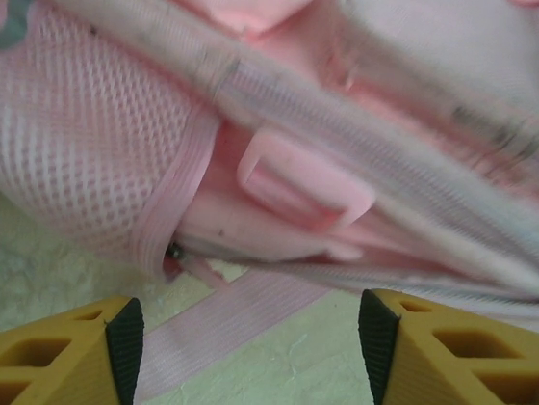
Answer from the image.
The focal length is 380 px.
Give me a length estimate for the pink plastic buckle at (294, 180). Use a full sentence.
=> Measured along its longest side, the pink plastic buckle at (294, 180) is about 3.4 cm.
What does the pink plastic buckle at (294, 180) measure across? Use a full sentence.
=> The real width of the pink plastic buckle at (294, 180) is roughly 2.0 cm.
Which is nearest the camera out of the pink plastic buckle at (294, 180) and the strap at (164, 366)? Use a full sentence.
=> Looking at the pink plastic buckle at (294, 180) and the strap at (164, 366), the camera sits closer to the pink plastic buckle.
